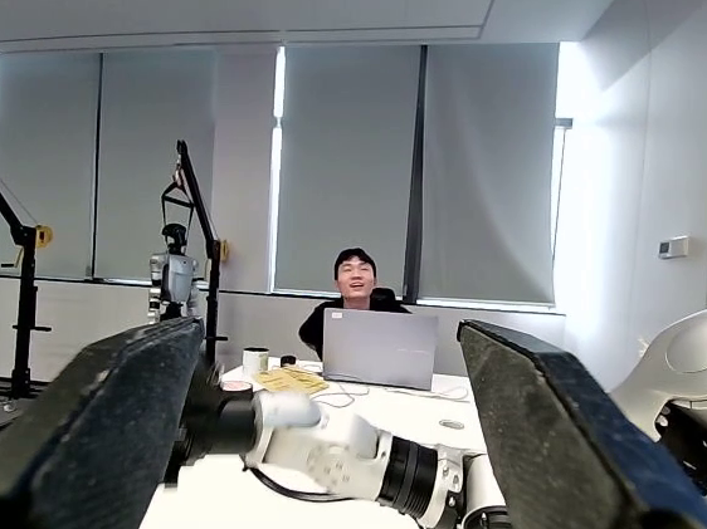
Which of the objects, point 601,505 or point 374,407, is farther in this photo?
point 374,407

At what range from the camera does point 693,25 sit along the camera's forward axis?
1.452 meters

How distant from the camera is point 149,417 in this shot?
6.8cm

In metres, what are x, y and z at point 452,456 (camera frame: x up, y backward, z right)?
(-0.168, -0.323, 0.086)

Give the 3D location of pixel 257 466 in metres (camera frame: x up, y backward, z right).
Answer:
(-0.177, -0.317, -0.084)

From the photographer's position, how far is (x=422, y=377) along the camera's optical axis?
107.0 centimetres

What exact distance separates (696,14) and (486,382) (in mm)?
2020

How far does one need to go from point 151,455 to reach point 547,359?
7.5cm

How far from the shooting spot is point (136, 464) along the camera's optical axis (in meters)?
0.064

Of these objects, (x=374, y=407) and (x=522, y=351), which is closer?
(x=522, y=351)

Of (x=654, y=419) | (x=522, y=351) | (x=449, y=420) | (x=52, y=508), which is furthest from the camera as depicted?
(x=449, y=420)

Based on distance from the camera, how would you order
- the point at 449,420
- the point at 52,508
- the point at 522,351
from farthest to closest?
the point at 449,420, the point at 522,351, the point at 52,508

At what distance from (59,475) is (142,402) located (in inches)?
0.74

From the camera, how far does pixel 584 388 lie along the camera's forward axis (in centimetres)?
6.1

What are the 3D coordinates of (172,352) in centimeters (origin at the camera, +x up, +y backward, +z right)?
(-1.8, -7.7, -3.8)

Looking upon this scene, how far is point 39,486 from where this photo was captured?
0.143 feet

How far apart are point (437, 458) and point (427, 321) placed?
763mm

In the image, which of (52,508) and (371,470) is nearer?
(52,508)

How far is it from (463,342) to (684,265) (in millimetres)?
1740

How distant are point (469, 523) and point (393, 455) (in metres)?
0.075

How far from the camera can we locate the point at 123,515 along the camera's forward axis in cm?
6.0

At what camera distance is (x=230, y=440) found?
0.287m

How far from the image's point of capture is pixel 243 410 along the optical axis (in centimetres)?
29.6
